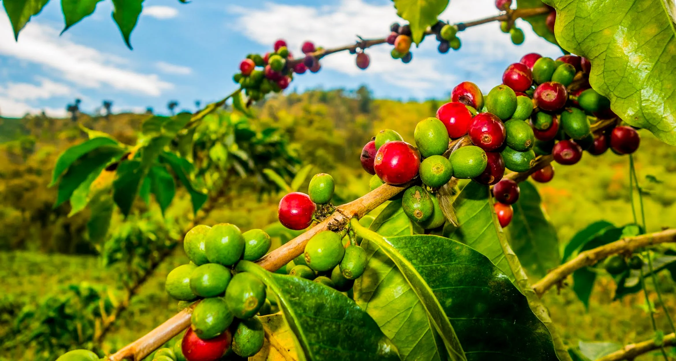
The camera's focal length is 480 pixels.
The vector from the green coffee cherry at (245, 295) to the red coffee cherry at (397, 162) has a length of 6 cm.
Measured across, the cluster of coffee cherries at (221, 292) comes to 3 cm.
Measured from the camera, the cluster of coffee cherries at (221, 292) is 15 cm away.
